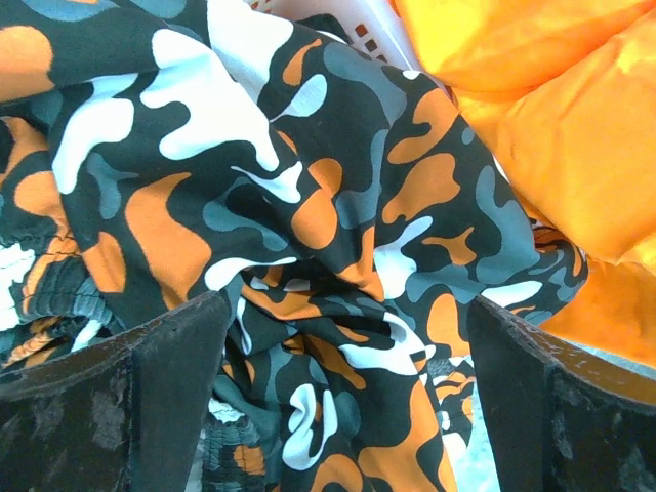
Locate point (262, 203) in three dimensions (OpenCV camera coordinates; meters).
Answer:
(-0.022, -0.015, 0.155)

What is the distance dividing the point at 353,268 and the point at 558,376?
4.27 inches

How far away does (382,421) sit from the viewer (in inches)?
7.92

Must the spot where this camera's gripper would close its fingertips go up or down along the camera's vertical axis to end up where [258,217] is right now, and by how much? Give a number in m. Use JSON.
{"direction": "up", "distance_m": 0.028}

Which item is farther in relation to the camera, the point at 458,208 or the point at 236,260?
the point at 458,208

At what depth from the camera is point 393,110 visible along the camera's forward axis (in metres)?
0.169

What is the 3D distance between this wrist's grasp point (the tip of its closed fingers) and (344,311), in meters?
0.044

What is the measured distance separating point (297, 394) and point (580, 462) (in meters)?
0.149

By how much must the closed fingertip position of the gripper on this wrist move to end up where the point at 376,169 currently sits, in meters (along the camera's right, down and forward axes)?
(0.013, -0.048, 0.021)

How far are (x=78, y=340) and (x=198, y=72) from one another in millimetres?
100

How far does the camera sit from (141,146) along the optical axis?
135 millimetres

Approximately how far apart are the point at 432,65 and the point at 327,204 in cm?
13.5

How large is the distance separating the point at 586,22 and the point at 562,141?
0.171 feet

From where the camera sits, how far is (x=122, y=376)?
3.51 inches

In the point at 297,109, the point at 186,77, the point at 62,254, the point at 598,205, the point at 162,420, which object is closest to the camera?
the point at 162,420

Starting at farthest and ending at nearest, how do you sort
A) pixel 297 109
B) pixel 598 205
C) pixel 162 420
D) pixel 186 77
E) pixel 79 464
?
pixel 598 205, pixel 297 109, pixel 186 77, pixel 162 420, pixel 79 464

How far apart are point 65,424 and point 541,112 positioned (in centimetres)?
21.0

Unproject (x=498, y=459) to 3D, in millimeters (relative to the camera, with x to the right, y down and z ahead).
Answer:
(45, 56, 111)

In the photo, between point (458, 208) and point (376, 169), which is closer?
point (376, 169)

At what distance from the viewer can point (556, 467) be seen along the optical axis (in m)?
0.077

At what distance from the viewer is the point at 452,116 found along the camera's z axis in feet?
0.619

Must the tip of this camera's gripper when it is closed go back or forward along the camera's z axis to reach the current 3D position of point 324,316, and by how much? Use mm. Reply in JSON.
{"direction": "forward", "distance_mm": 46}

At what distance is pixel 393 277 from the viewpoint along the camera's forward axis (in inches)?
9.03

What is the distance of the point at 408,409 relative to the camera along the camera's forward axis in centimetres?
19.4

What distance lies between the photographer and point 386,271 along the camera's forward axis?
0.226 metres

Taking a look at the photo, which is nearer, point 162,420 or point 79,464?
point 79,464

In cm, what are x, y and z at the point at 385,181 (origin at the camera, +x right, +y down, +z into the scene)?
(2.6, -2.9, 19.7)
